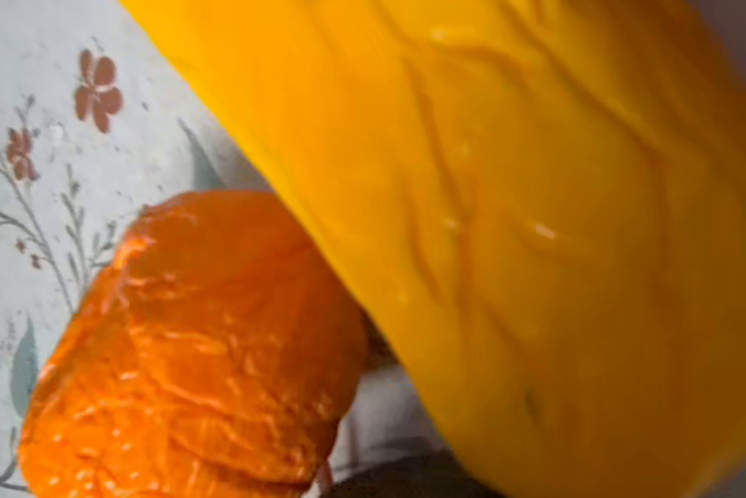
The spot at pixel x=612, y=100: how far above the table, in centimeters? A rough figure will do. approx. 4 cm
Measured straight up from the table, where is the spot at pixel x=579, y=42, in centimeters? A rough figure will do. approx. 4 cm
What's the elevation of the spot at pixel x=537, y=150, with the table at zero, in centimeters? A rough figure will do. approx. 4 cm
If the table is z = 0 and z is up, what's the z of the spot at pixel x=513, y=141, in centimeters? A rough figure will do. approx. 4 cm
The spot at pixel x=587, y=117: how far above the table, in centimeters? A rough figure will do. approx. 4 cm
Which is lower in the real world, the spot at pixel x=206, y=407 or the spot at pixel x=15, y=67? the spot at pixel x=15, y=67
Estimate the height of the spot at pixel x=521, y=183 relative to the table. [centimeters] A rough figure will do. approx. 4 cm
